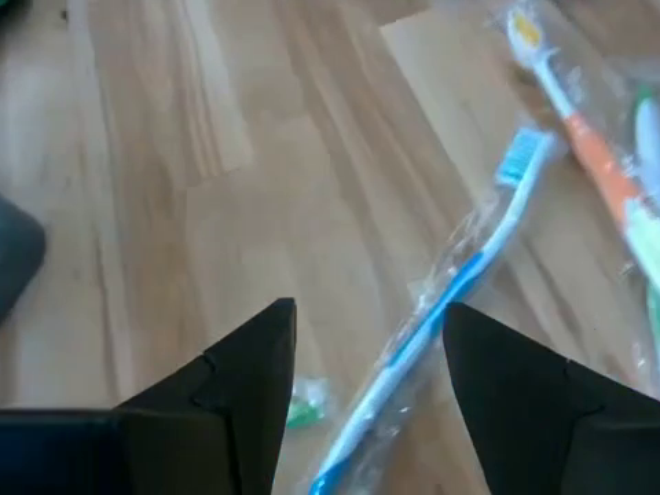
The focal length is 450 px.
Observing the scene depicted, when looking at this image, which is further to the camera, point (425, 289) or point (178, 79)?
point (178, 79)

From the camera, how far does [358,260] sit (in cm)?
19.8

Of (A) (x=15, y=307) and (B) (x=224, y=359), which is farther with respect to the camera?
(A) (x=15, y=307)

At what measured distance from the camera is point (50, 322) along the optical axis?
21.1 centimetres

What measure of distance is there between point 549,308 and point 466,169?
7.2 centimetres

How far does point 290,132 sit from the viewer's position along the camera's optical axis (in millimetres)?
231

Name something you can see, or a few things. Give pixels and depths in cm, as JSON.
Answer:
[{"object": "orange toothbrush", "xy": [618, 193], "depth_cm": 17.9}, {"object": "blue toothbrush", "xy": [472, 264], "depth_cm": 18.1}]

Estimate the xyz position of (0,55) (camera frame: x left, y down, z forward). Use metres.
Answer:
(0.216, -0.126, 0.292)

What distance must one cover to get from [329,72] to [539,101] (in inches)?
4.27

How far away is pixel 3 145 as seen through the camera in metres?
0.261

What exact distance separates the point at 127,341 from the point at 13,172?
132 mm

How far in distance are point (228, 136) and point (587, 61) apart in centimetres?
18.5

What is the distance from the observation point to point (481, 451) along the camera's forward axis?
86mm

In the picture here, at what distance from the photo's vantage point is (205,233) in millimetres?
216

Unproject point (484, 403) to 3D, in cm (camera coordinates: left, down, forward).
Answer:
(-2.9, 2.9, 8.3)

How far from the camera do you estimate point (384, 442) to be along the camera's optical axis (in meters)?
0.168

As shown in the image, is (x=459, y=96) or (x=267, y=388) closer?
(x=267, y=388)

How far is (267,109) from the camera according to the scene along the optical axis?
0.239 meters
